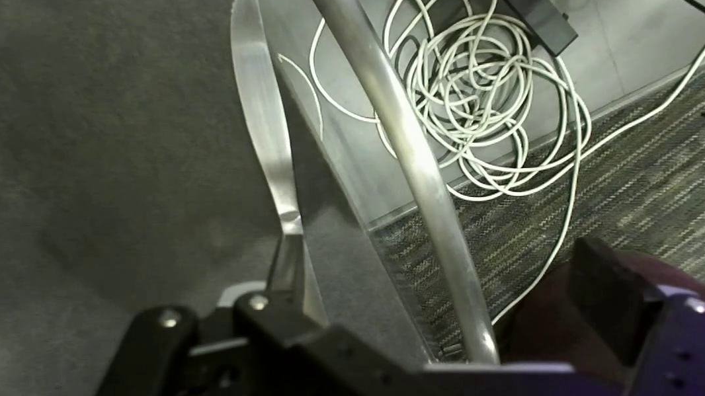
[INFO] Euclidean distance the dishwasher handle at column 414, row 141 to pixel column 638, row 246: 126 cm.
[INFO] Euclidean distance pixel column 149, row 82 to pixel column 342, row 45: 13 cm.
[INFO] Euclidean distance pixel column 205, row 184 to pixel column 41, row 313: 11 cm.
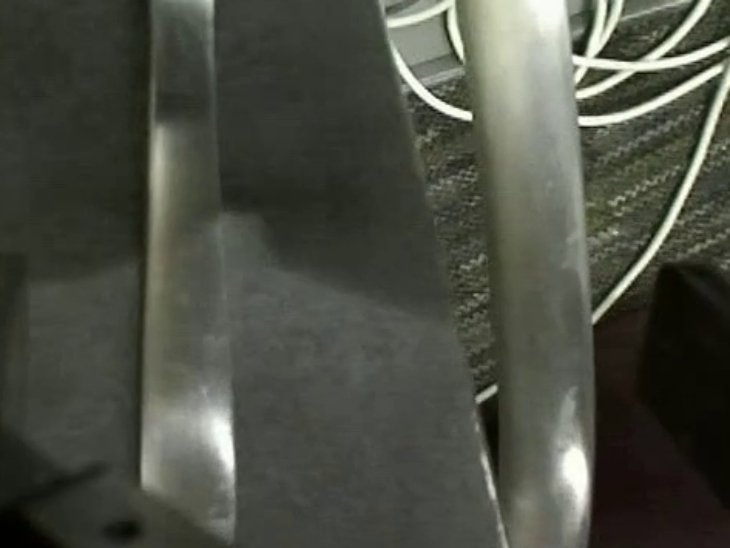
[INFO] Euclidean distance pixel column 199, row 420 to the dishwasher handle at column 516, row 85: 13 cm.
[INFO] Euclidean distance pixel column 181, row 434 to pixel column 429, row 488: 5 cm.
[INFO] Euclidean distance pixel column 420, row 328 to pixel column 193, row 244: 5 cm.
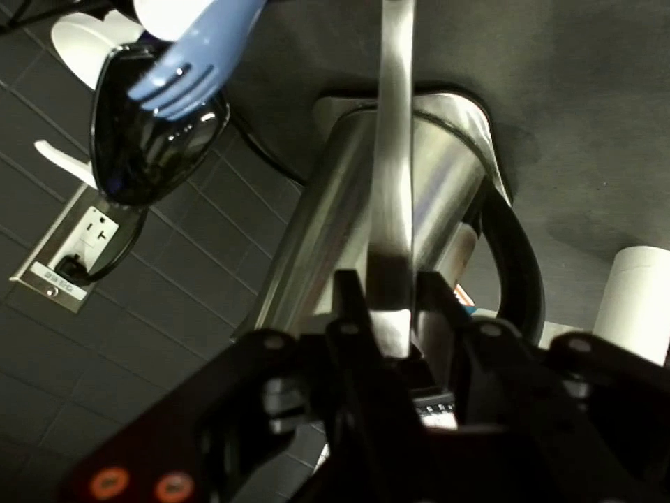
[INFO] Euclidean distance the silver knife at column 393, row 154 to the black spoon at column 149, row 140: 10 cm.
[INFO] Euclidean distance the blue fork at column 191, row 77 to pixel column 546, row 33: 24 cm.
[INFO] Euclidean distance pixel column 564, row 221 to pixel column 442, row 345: 38 cm.
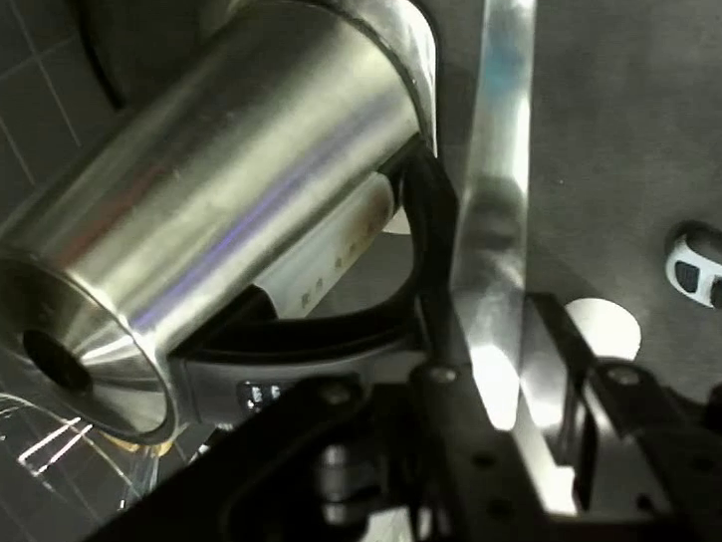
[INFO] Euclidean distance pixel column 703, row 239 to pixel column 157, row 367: 29 cm.
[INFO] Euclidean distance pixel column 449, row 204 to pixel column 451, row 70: 9 cm.
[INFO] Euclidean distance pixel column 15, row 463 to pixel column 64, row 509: 7 cm.
